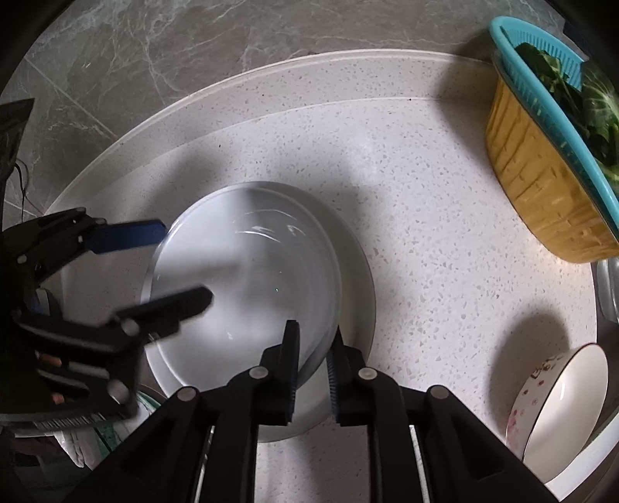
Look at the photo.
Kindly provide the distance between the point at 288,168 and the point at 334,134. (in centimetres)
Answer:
5.7 cm
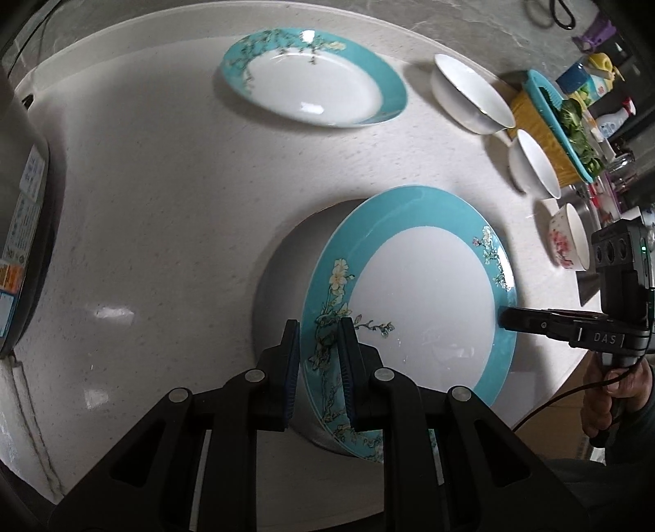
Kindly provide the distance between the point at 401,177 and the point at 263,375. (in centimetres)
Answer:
26.2 cm
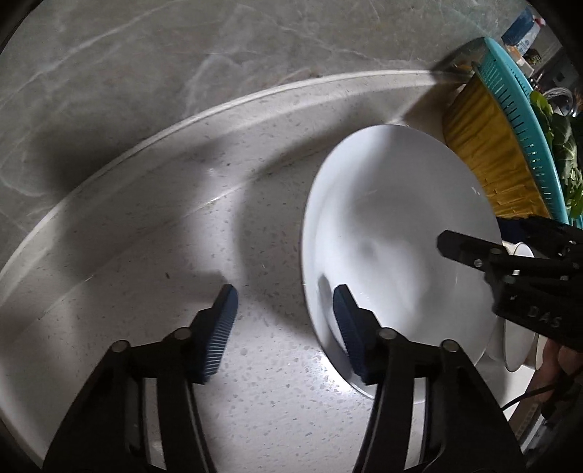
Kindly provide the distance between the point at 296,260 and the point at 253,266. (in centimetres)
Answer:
2.9 cm
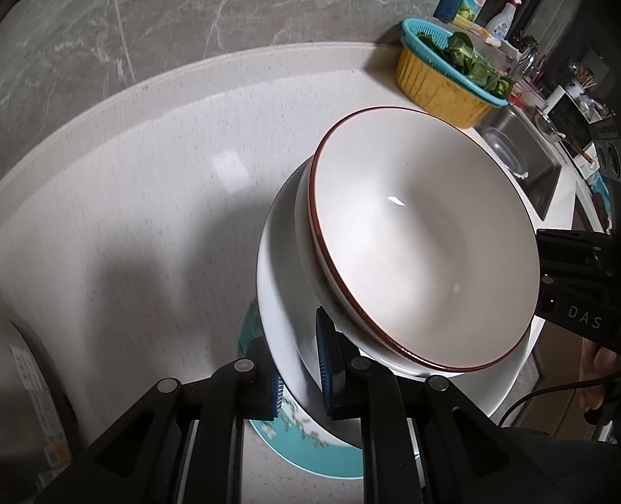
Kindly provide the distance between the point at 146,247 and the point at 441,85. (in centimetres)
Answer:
50.2 cm
